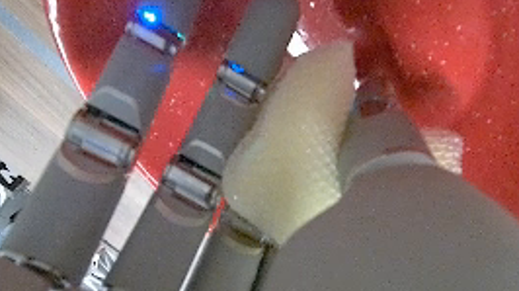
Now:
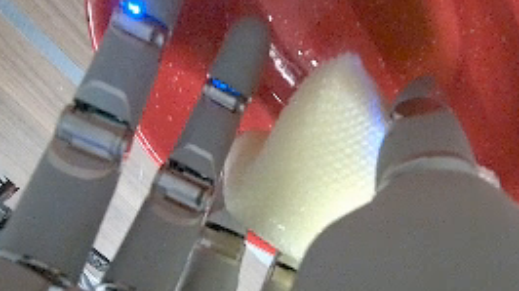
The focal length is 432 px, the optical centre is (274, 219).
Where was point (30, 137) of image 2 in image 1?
[34, 136]
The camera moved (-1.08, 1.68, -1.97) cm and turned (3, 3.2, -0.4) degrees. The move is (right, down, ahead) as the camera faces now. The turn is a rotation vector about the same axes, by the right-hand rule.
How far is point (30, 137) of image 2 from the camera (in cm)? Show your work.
In image 1: (34, 136)
Lens distortion: small, but non-square pixels can throw off triangulation
Estimated depth: about 36.2 cm
